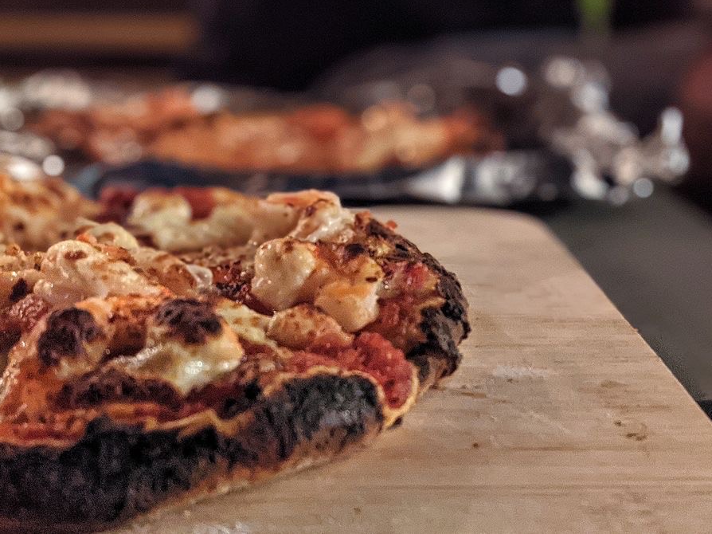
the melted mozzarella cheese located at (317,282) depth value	15.4 in.
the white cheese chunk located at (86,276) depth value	15.3 in.
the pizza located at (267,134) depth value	30.1 in.
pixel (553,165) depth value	28.0 in.
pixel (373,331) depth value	15.1 in.
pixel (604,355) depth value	16.0 in.
